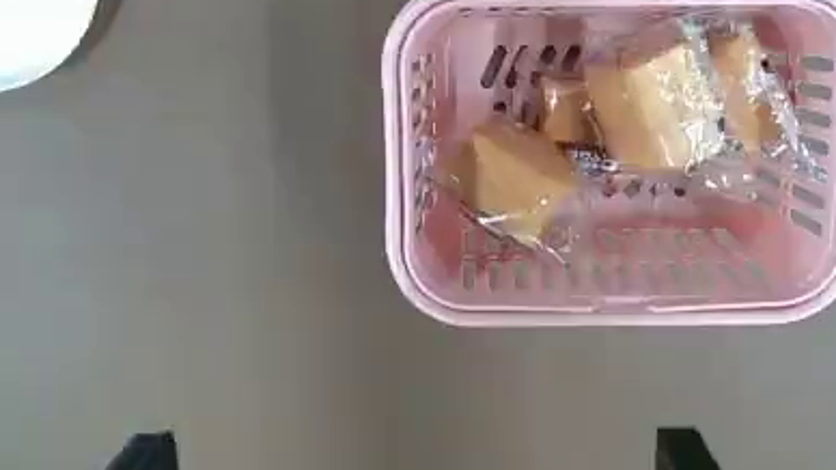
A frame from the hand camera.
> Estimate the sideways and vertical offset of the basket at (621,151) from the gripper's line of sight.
right 10.7 centimeters; up 0.3 centimeters
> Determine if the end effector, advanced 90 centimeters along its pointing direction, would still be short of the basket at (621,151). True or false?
false
